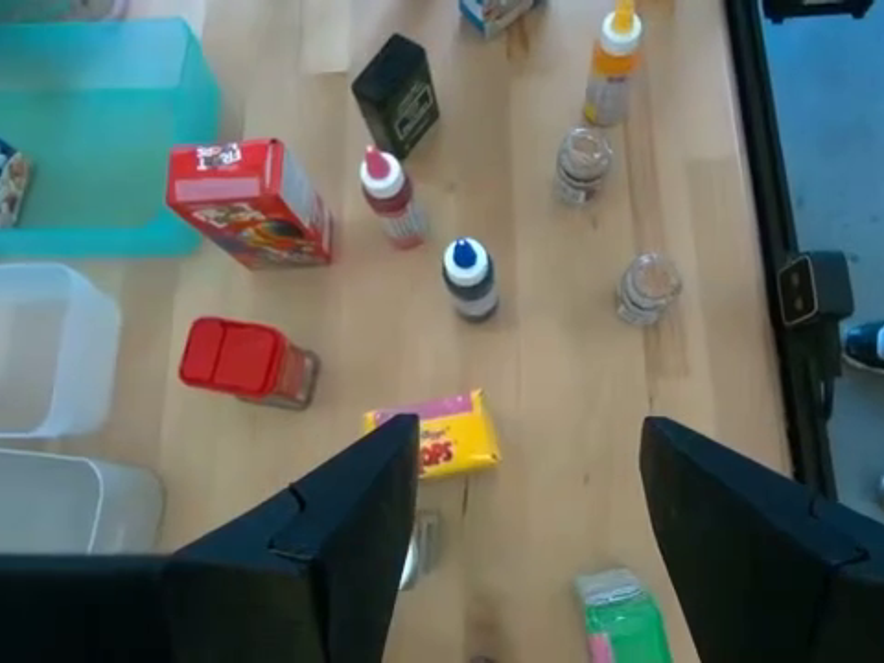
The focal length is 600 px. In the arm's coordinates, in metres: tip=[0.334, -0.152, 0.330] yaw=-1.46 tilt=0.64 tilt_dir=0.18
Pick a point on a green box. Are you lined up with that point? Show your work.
Green box: pixel (627, 617)
Where the gripper would land, going straight down: (513, 498)
Offset right in the image ≈ 0.056 m
Offset up in the image ≈ -0.062 m
Image right, in the arm's axes = (cos(yaw), sin(yaw)) = (cos(-1.46), sin(-1.46)) = (0.111, -0.994)
Image up, in the arm's axes = (-sin(yaw), cos(yaw)) = (0.994, 0.111)
Move = offset right * image right + offset up * image up = 0.056 * (0.111, -0.994) + (-0.062) * (0.994, 0.111) = (-0.055, -0.063) m
Target = tip + move = (0.334, -0.152) + (-0.055, -0.063) = (0.279, -0.215) m
Distance to move = sqrt((-0.055)^2 + (-0.063)^2) = 0.084 m
Lined up (within 0.02 m)? 0.084 >= 0.02, so no
